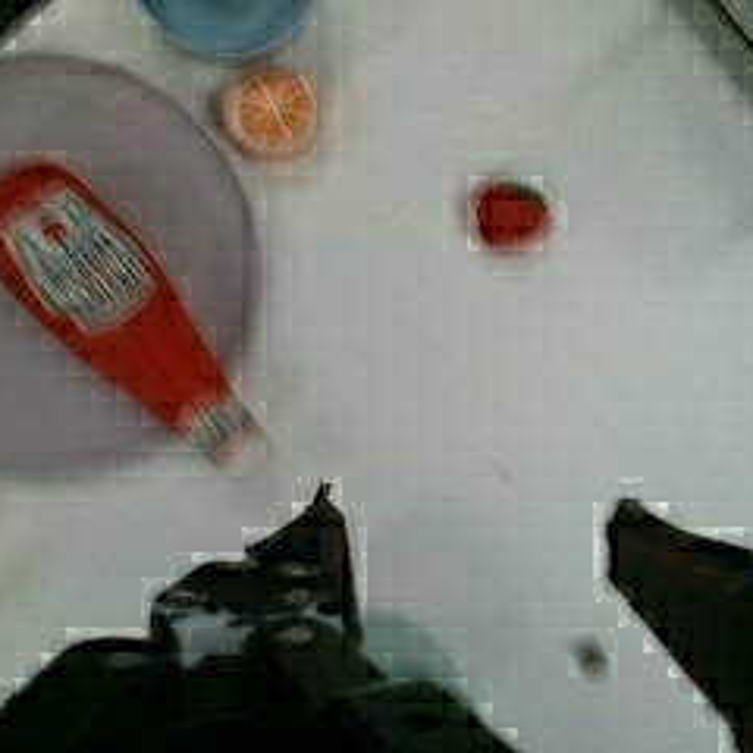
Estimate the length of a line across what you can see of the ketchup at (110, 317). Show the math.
Actual span ≈ 6.8 cm
Endpoints: (75, 353), (162, 267)
Apparent span = sqrt((162 - 75)^2 + (353 - 267)^2) = 122 px
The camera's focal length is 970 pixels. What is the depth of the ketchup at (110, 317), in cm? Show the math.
Distance = focal length * actual span / apparent span = 970 * 6.8 / 122 = 54.1 cm
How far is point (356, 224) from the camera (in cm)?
57.7
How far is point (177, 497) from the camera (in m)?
0.570
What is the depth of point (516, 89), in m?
0.580
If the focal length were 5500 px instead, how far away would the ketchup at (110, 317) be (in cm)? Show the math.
Distance = focal length * actual span / apparent span = 5500 * 6.8 / 122 = 306.6 cm
